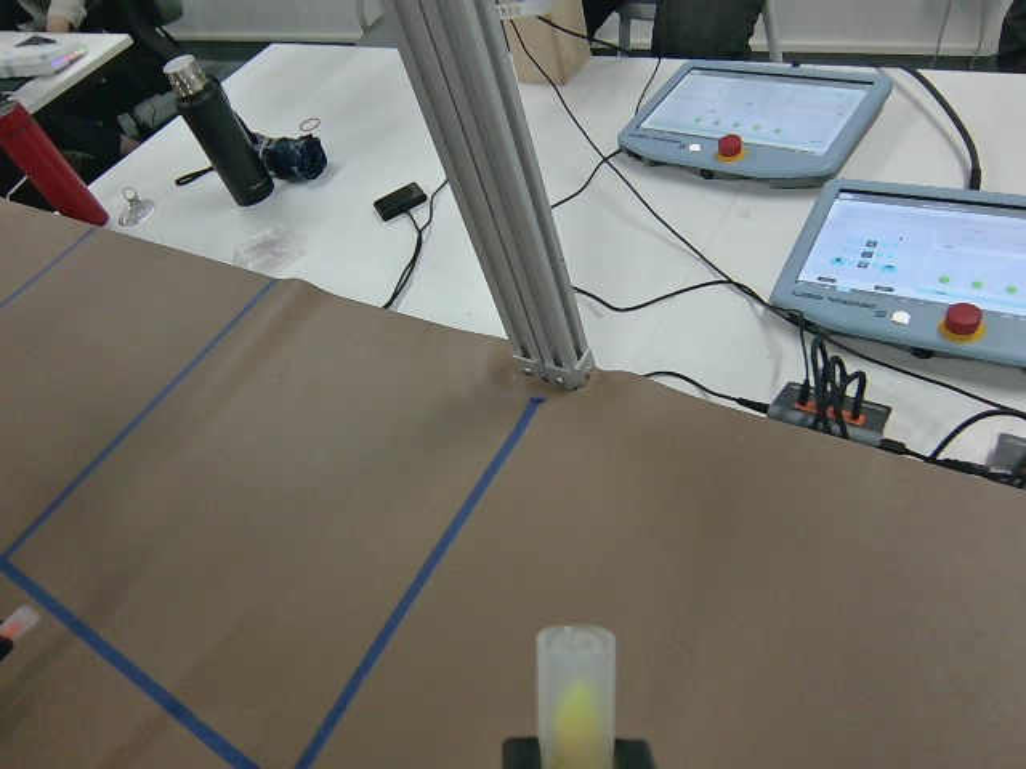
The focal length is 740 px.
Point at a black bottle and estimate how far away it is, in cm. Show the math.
Location: (204, 108)
Edges: (197, 140), (237, 118)
Size in pixels = √((237 - 197)² + (140 - 118)²) = 46 px
Real size ≈ 6.8 cm
Distance = focal length · real size / size in pixels = 740 · 6.8 / 46 = 109.4 cm
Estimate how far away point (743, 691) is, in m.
0.46
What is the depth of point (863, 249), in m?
0.77
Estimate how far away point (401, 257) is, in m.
1.02
